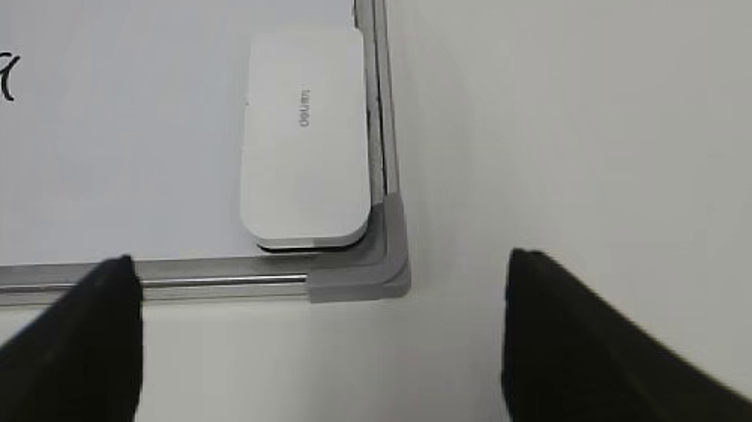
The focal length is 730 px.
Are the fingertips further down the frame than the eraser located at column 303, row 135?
yes
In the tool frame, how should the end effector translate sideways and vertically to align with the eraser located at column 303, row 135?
0.3 centimeters to the left / 8.0 centimeters down
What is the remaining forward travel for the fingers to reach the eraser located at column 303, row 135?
about 25.6 centimeters
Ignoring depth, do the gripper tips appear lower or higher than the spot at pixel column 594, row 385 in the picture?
higher
